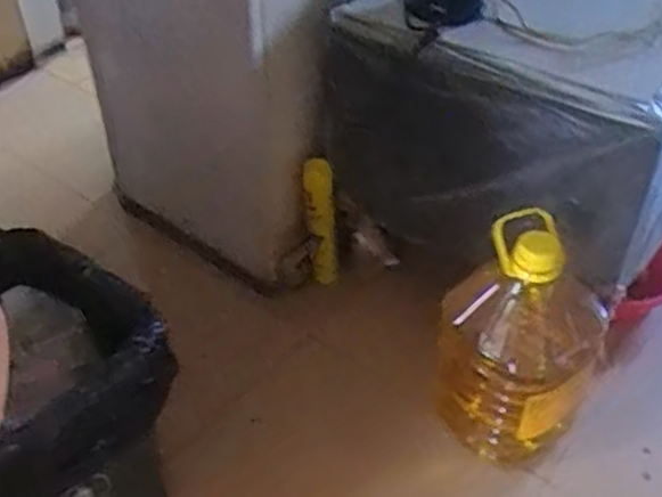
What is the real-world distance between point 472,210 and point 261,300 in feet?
1.821

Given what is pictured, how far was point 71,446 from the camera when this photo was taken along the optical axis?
3.622 feet

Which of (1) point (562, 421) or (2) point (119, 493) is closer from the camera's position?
(2) point (119, 493)

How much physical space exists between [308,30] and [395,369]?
2.303 ft

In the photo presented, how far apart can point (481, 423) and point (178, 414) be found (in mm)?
575

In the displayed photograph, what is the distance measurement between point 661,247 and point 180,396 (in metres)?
0.975

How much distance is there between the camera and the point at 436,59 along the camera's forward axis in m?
1.366

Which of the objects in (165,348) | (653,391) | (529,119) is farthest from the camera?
(653,391)

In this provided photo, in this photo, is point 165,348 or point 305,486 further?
point 305,486

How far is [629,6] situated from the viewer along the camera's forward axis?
1.447 m

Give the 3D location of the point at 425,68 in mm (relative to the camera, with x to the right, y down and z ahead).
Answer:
(161, -305, 1385)

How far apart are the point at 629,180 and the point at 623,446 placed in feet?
1.693

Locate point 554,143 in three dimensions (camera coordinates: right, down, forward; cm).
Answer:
(39.1, -18.4, 142.5)

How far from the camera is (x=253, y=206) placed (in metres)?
1.746

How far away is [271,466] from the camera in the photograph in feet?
5.075

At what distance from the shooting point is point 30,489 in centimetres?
112.2

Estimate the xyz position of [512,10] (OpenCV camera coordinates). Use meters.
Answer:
(0.318, -0.416, 1.427)

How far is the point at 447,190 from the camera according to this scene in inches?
60.37

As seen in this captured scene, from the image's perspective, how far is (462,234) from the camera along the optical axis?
1.577 metres

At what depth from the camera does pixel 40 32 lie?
7.899ft

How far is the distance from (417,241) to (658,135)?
0.542 meters

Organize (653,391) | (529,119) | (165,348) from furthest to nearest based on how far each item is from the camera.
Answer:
1. (653,391)
2. (529,119)
3. (165,348)

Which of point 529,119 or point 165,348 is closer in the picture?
point 165,348
